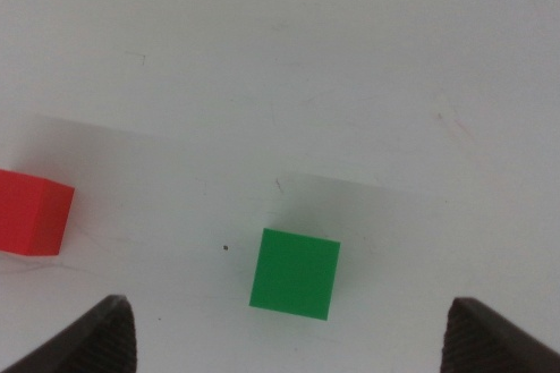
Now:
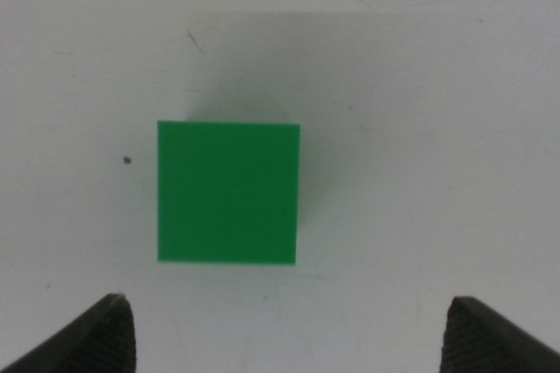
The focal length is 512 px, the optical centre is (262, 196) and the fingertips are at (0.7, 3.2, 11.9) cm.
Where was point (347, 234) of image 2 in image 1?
[354, 315]
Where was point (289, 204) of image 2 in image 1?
[329, 285]
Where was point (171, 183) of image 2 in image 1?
[266, 263]
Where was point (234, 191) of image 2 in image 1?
[299, 273]
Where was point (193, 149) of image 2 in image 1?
[281, 246]
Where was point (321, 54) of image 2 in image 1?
[352, 205]
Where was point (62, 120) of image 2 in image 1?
[191, 218]
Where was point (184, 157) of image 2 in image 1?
[275, 250]
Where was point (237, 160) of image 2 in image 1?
[304, 256]
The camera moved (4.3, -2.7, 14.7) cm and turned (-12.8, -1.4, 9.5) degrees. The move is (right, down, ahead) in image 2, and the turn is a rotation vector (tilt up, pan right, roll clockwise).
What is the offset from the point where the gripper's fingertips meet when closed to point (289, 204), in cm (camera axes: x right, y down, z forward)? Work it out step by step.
Match in image 1: (329, 285)
Lens distortion: small
With the camera's turn undone = (329, 285) rotated by (12.8, 1.4, -9.5) degrees = (345, 157)
Disparity in x = 345 − 289 = 56 px
Pixels from centre = 345 − 262 = 83 px
Depth = (focal length × move right − pixels from centre × move ahead) / disparity = (512 × 4.3 − 83 × 14.7) / 56 = (2201.6 − 1220.1) / 56 = 981.5 / 56 = 17.5 cm
Right of the camera = (x − centre x) × depth / focal length = (289 − 262) × 17.5 / 512 = 0.9 cm
Down from the camera = (y − centre y) × depth / focal length = (204 − 196) × 17.5 / 512 = 0.3 cm
From the fingertips = (right, down, depth) − fingertips = (0.9, 0.3, 17.5) − (0.7, 3.2, 11.9) = (0.2, -2.9, 5.6) cm
Would closing now pinch that exact spot? no
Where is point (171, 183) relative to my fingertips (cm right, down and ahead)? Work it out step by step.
Match in image 1: (266, 263)
Lens distortion: small
With the camera's turn undone = (266, 263) rotated by (12.8, 1.4, -9.5) degrees = (280, 146)
Disparity in x = 280 − 171 = 109 px
Pixels from centre = 280 − 262 = 18 px
Depth = (focal length × move right − pixels from centre × move ahead) / disparity = (512 × 4.3 − 18 × 14.7) / 109 = (2201.6 − 264.6) / 109 = 1937 / 109 = 17.8 cm
Right of the camera = (x − centre x) × depth / focal length = (171 − 262) × 17.8 / 512 = -3.2 cm
Down from the camera = (y − centre y) × depth / focal length = (183 − 196) × 17.8 / 512 = -0.5 cm
From the fingertips = (right, down, depth) − fingertips = (-3.2, -0.5, 17.8) − (0.7, 3.2, 11.9) = (-3.9, -3.7, 5.9) cm
Would closing now pinch that exact spot? no
